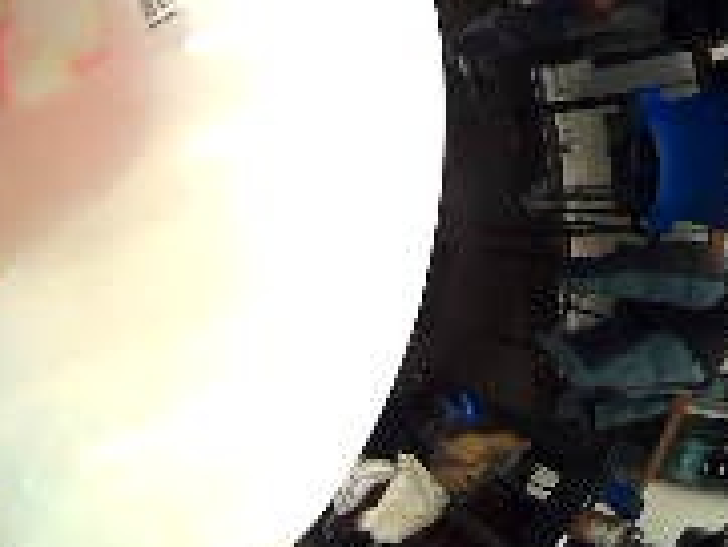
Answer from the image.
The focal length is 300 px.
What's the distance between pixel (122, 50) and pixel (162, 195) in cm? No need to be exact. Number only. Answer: 8
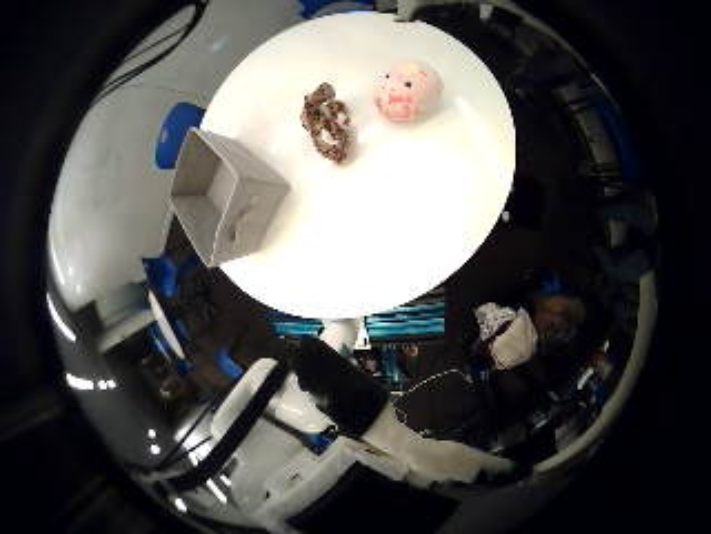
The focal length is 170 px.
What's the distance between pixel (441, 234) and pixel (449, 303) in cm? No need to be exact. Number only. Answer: 94
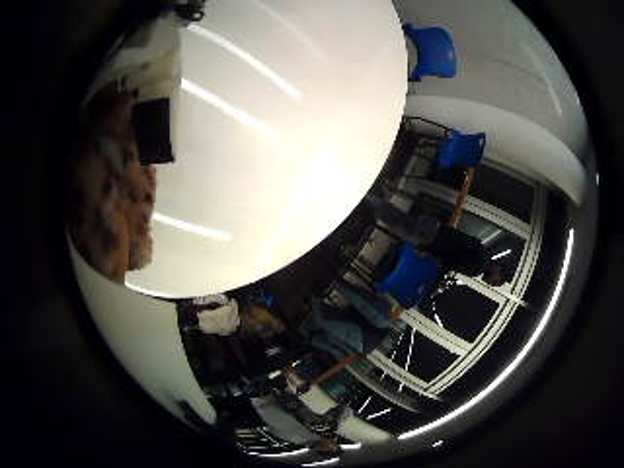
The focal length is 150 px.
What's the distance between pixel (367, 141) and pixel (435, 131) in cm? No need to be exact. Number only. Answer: 186
